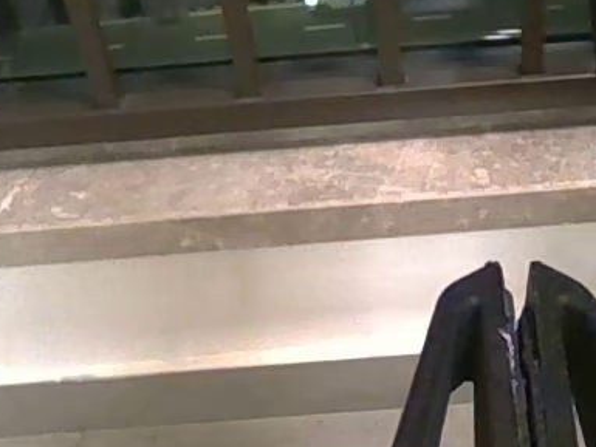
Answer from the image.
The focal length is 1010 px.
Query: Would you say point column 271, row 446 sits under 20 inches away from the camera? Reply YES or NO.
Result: NO
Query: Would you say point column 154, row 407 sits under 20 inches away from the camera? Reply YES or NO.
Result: NO
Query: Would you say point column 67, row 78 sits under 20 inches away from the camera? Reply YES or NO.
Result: NO
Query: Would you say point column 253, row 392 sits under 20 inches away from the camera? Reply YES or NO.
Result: NO
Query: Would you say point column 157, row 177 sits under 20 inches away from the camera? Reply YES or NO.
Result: NO
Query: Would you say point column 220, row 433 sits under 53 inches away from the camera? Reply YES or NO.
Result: YES
